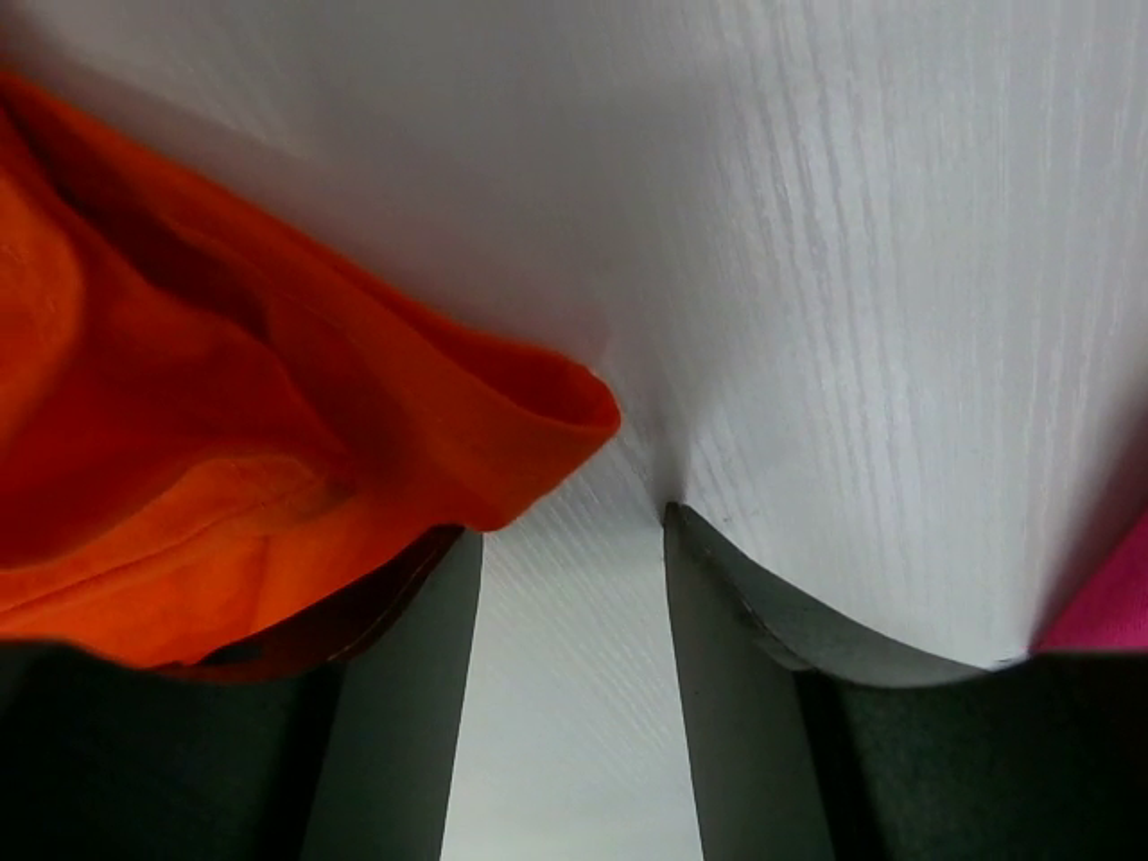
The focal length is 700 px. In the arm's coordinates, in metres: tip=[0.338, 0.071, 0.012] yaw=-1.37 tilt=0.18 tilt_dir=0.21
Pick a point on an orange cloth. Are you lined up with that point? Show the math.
Orange cloth: pixel (237, 422)
Where the gripper would land: (569, 519)
Error right in the picture ≈ -0.053 m
Error up in the picture ≈ 0.038 m
Picture right, in the arm's axes = (cos(yaw), sin(yaw)) = (cos(-1.37), sin(-1.37)) = (0.199, -0.980)
Picture up, in the arm's axes = (-sin(yaw), cos(yaw)) = (0.980, 0.199)
Move = error right × picture right + error up × picture up = -0.053 × (0.199, -0.980) + 0.038 × (0.980, 0.199) = (0.027, 0.060) m
Goal = tip + move = (0.338, 0.071) + (0.027, 0.060) = (0.365, 0.131) m
Length of the move = √(0.027² + 0.060²) = 0.066 m
Lined up (within 0.02 m)? 0.066 ≥ 0.02, so no
